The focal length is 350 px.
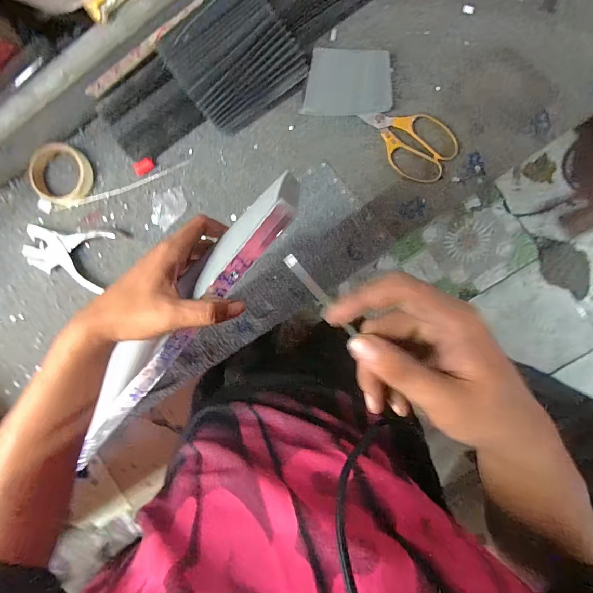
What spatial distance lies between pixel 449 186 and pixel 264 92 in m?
0.294

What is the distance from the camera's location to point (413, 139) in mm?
493

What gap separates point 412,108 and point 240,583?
0.546 meters

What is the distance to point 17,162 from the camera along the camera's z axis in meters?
0.479

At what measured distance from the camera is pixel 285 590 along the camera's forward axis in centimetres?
20.1

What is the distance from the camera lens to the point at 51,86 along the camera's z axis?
0.428 meters

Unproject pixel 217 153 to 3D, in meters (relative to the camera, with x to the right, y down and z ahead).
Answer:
(-0.118, -0.215, 0.508)

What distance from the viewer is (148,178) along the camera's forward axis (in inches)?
20.25

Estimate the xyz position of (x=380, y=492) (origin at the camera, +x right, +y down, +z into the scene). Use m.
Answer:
(0.061, 0.142, 0.268)

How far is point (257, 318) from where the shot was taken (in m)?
0.533

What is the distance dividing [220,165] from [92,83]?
7.75 inches

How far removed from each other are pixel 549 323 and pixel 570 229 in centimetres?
35.8

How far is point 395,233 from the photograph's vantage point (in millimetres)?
515

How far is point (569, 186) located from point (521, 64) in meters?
1.097

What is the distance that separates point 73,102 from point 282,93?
30.4cm

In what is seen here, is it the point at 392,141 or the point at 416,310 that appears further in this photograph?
the point at 392,141

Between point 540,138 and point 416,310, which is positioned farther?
point 540,138

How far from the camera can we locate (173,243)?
32.0cm

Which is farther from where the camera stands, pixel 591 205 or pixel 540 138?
pixel 591 205

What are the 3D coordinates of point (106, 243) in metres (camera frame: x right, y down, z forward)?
(-0.298, -0.084, 0.533)

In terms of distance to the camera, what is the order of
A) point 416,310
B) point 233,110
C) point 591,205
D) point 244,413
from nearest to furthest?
point 416,310, point 244,413, point 233,110, point 591,205

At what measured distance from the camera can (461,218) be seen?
1373mm

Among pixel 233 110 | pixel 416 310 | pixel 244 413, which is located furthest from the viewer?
pixel 233 110
